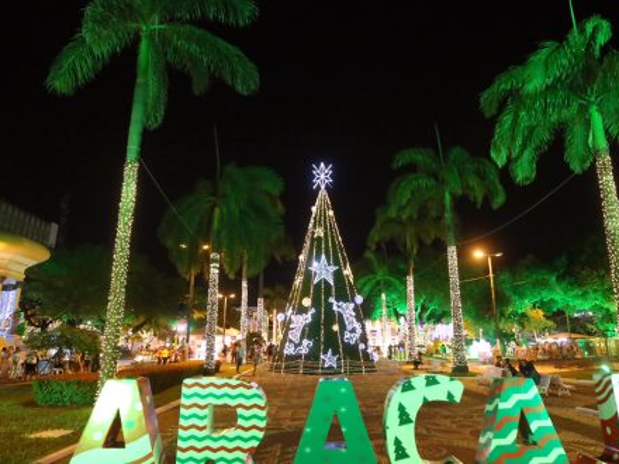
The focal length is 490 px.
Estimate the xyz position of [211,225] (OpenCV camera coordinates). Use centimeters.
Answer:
(-503, -32, 2586)

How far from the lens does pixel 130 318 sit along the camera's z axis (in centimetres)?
4375

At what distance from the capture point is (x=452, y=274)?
2446 cm

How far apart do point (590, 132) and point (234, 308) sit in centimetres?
6932

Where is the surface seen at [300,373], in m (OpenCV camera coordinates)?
(-0.43, 7.11, 24.79)

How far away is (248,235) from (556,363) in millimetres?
23398

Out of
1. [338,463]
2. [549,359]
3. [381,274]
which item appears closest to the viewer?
[338,463]

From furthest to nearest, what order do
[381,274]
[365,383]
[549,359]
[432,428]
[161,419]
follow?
[381,274]
[549,359]
[365,383]
[161,419]
[432,428]

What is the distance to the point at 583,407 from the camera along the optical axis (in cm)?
1281

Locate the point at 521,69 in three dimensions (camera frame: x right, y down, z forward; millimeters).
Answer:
(6800, -5210, 15404)

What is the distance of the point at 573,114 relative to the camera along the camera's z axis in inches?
603

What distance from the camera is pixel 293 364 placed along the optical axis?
83.4ft

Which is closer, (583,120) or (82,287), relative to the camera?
(583,120)

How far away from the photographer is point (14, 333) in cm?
4546

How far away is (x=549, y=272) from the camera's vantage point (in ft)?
143

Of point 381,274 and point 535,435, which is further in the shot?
point 381,274

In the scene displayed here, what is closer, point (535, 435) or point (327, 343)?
point (535, 435)

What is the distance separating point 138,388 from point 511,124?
1453 cm

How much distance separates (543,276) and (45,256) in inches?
1717

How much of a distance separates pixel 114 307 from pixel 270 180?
16.2 meters

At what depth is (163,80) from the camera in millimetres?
15610

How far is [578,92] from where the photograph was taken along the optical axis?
14481 millimetres

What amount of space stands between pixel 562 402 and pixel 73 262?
40.6m
